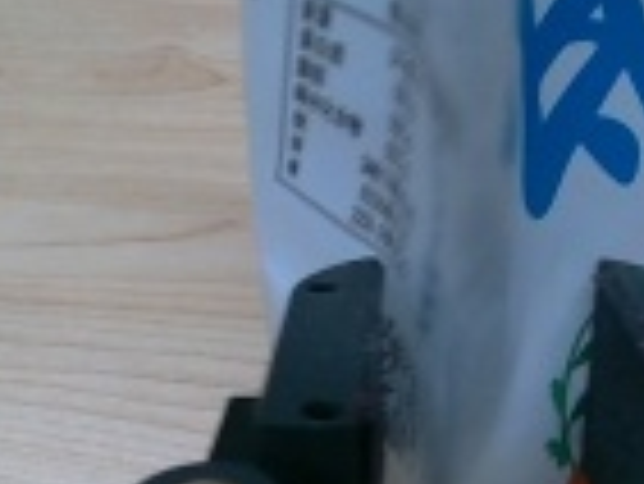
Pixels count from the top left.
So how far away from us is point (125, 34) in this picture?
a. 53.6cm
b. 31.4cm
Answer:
b. 31.4cm
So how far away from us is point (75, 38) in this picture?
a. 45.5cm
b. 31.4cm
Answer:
b. 31.4cm
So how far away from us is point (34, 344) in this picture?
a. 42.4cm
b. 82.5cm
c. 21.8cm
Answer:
c. 21.8cm
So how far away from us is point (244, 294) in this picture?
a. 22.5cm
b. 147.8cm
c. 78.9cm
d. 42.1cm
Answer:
a. 22.5cm
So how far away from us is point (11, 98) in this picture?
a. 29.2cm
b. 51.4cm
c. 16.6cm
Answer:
a. 29.2cm
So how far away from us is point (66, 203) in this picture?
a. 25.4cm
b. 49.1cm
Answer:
a. 25.4cm
